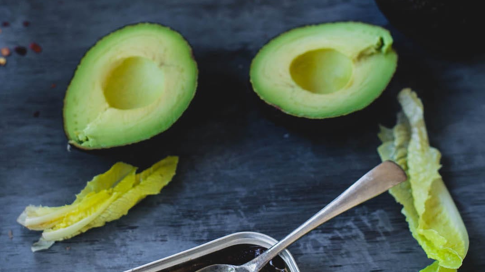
From the viewpoint of this photo, the sardine tin is 521 millimeters away.
distance from the sardine tin at pixel (162,267) to the halved avocado at pixel (324,69) is roughly 134 millimeters
